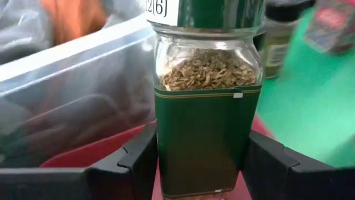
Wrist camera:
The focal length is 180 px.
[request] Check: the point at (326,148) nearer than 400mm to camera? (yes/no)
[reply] Yes.
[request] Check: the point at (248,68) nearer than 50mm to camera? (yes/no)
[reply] No.
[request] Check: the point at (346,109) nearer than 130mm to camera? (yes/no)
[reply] No.
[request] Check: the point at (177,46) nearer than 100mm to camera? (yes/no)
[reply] Yes.
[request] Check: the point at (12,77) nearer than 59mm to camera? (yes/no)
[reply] No.
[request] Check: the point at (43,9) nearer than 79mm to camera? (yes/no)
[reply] No.
